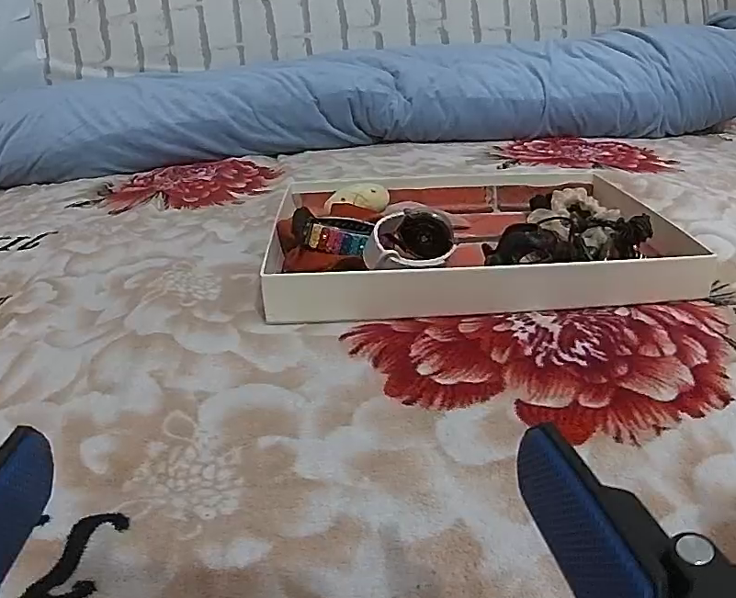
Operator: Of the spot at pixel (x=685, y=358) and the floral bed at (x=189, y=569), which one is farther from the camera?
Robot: the spot at pixel (x=685, y=358)
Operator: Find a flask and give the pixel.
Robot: no flask in this image
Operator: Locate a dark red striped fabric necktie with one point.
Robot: no dark red striped fabric necktie visible
